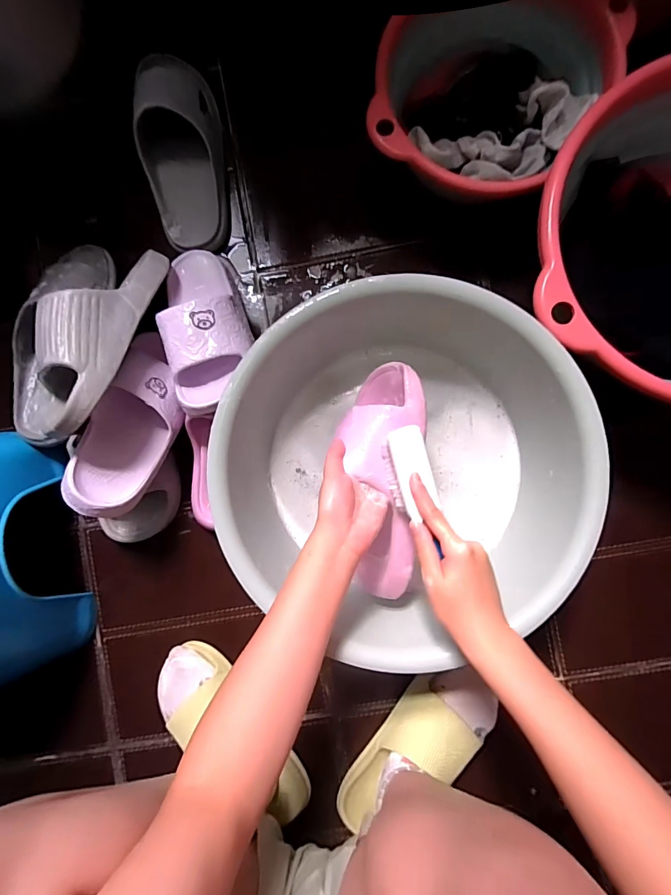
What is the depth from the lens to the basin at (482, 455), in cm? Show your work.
Opposite edges: (208, 473), (609, 473)
True span across the view: about 45.9 cm
Span in the image = 609 - 208 = 401 px
Focal length: about 400 px
Depth = focal length * true span / span in the image = 400 * 45.9 / 401 = 45.8 cm
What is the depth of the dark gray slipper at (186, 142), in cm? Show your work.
Opposite edges: (169, 55), (187, 251)
True span across the view: about 26.3 cm
Span in the image = sqrt((187 - 169)^2 + (251 - 55)^2) = 197 px
Depth = focal length * true span / span in the image = 400 * 26.3 / 197 = 53.4 cm
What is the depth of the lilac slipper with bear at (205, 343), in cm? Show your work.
Opposite edges: (172, 261), (214, 411)
True span across the view: about 18.9 cm
Span in the image = sqrt((214 - 172)^2 + (411 - 261)^2) = 156 px
Depth = focal length * true span / span in the image = 400 * 18.9 / 156 = 48.5 cm
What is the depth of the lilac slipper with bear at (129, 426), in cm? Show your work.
Opposite edges: (159, 337), (71, 508)
True span across the view: about 22.3 cm
Span in the image = sqrt((159 - 71)^2 + (508 - 337)^2) = 192 px
Depth = focal length * true span / span in the image = 400 * 22.3 / 192 = 46.5 cm
